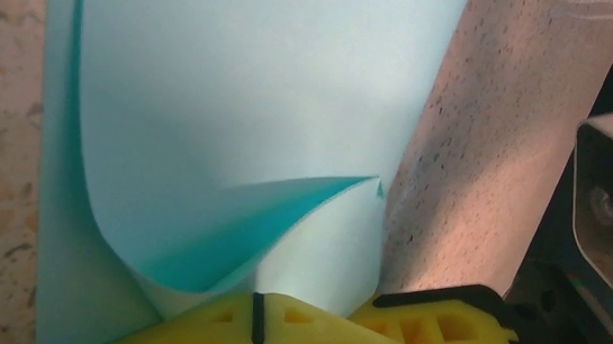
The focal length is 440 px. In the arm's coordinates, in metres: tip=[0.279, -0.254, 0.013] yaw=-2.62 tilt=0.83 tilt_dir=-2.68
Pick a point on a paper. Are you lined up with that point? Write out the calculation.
Paper: pixel (269, 25)
Where the gripper would land if lowered straight down: (246, 306)
Gap right in the image ≈ 0.005 m
Gap up in the image ≈ 0.059 m
Image right, in the arm's axes = (cos(yaw), sin(yaw)) = (cos(-2.62), sin(-2.62)) = (-0.867, -0.498)
Image up, in the arm's axes = (-sin(yaw), cos(yaw)) = (0.498, -0.867)
Move = gap right · image right + gap up · image up = 0.005 · (-0.867, -0.498) + 0.059 · (0.498, -0.867) = (0.025, -0.054) m
Goal = tip + move = (0.279, -0.254) + (0.025, -0.054) = (0.304, -0.308) m
Length of the move = √(0.025² + (-0.054)²) = 0.060 m
Lined up (within 0.02 m)? 0.060 ≥ 0.02, so no
